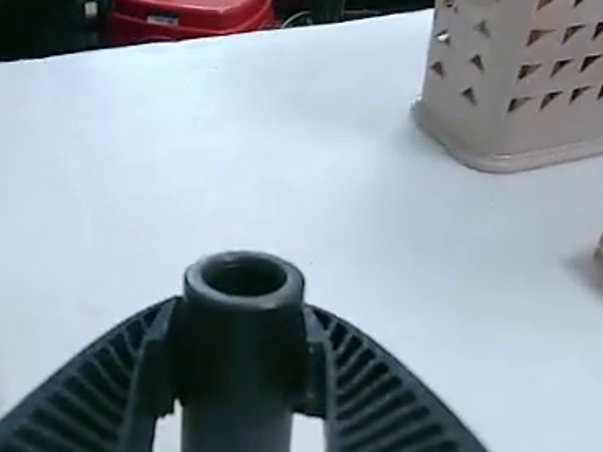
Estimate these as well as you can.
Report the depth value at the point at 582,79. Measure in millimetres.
316 millimetres.
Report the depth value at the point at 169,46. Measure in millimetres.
426 millimetres.
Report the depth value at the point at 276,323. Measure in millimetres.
114 millimetres.
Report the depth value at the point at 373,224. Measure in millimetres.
300 millimetres.
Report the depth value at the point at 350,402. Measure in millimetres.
104 millimetres.
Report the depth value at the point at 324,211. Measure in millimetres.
305 millimetres.
